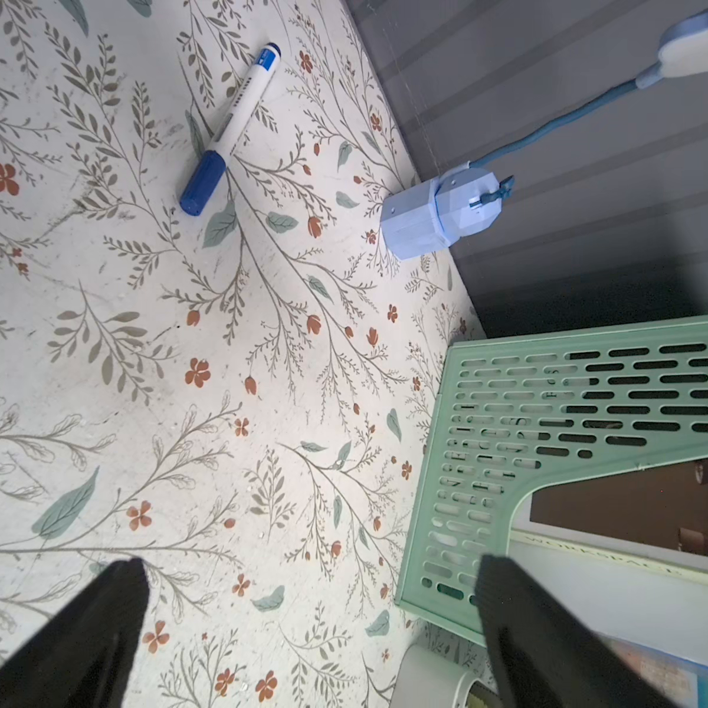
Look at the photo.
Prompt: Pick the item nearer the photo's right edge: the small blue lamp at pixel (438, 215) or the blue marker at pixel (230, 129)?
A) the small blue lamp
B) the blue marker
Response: A

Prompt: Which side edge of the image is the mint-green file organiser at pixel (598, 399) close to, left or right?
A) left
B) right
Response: B

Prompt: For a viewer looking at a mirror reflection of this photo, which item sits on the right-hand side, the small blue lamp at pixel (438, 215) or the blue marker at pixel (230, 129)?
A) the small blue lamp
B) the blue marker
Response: B

